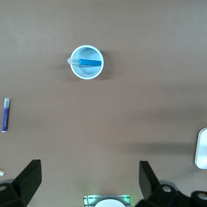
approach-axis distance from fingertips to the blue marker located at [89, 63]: 34.3 cm
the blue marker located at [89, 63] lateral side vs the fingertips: left
